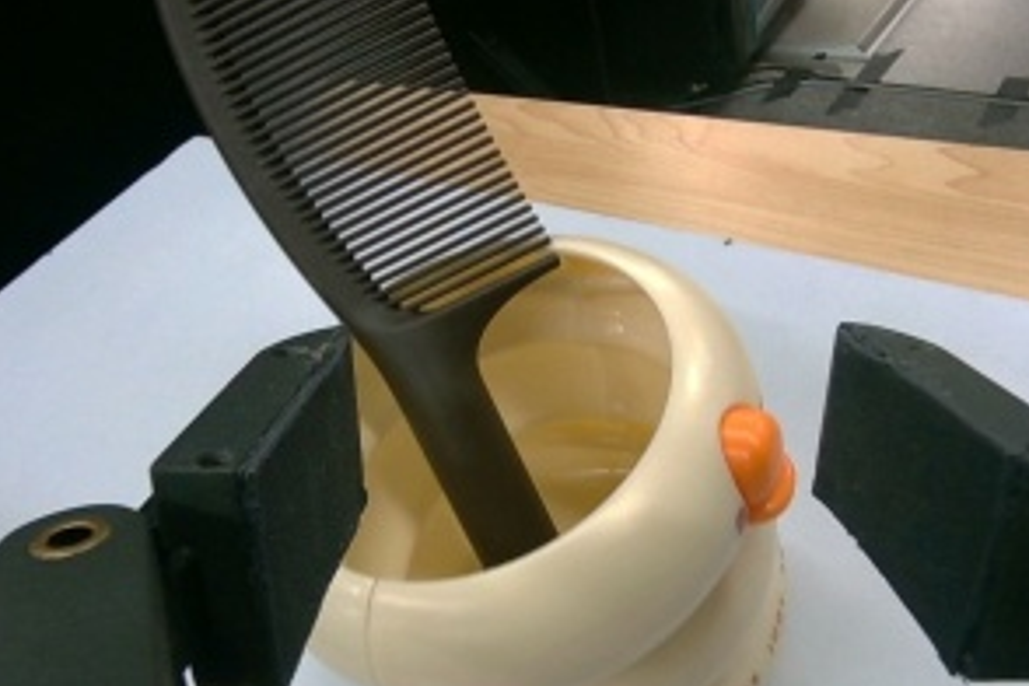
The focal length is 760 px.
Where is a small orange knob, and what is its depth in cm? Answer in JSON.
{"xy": [757, 460], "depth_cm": 12.6}
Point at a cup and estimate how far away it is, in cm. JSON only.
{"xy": [572, 659], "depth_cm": 11.9}
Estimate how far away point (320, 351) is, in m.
0.098
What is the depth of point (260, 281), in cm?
37.5
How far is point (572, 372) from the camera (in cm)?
19.9
